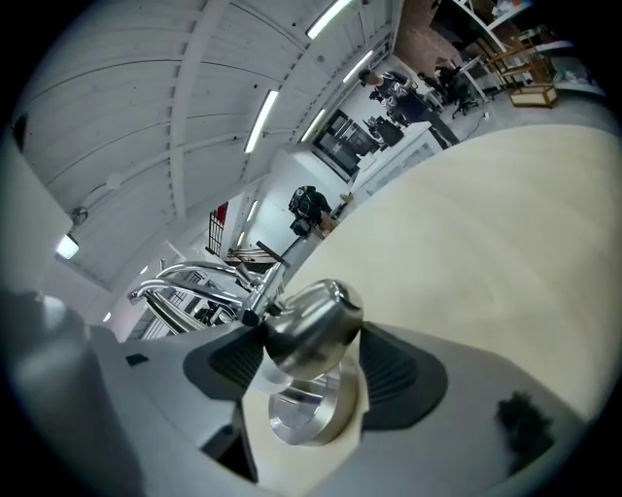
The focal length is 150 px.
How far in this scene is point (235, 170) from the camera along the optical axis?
3212 millimetres

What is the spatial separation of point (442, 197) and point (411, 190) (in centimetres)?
12.4

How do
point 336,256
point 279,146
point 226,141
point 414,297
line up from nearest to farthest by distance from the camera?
point 414,297 < point 336,256 < point 226,141 < point 279,146

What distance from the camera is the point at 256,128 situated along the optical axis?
1989 millimetres

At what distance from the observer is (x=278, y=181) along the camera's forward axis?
4.58m

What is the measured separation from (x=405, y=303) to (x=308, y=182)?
15.767 ft

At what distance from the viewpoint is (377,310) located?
19.0cm

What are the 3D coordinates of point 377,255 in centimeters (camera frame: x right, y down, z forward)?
(12.8, 1.2, 27.9)

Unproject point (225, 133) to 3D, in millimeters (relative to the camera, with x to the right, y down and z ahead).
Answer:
(-1571, -2080, 1966)

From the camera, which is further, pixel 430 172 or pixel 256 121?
pixel 256 121

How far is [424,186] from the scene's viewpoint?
0.28 meters

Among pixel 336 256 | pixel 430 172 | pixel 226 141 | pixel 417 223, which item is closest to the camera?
pixel 417 223

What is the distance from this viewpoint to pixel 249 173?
3.65m

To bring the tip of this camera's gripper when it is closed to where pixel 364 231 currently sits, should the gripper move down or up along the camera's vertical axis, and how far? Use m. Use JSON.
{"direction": "up", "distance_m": 0.105}

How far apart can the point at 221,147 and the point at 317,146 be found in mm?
4022

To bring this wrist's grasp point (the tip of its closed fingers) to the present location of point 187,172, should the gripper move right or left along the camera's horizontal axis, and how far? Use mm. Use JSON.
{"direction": "left", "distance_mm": 2185}

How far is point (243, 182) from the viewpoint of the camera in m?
3.81

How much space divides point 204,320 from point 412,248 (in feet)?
7.92

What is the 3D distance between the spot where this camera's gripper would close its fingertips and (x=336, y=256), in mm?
351

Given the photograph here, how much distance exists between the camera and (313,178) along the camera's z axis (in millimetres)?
4297

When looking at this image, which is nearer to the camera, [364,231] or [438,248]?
[438,248]

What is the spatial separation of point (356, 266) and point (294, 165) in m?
4.76

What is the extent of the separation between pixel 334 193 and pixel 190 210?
154.89 inches

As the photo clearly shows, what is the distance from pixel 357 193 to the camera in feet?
2.98

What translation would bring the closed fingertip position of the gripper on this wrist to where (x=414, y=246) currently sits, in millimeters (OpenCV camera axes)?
(169, -59, 102)

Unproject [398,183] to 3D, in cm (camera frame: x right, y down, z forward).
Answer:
(27.3, -21.1, 40.8)

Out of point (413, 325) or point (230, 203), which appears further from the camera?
point (230, 203)
